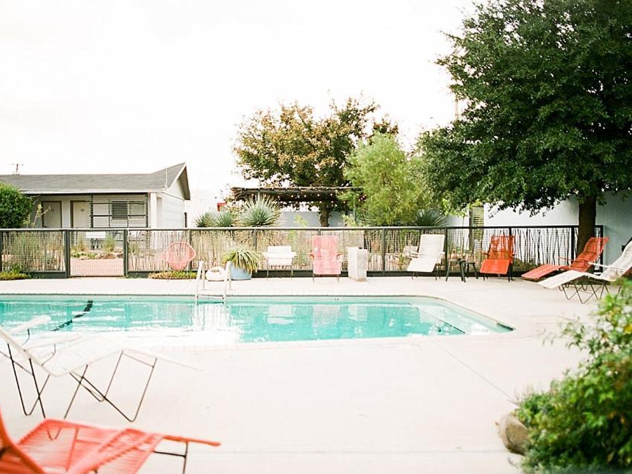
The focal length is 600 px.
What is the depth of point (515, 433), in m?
2.992
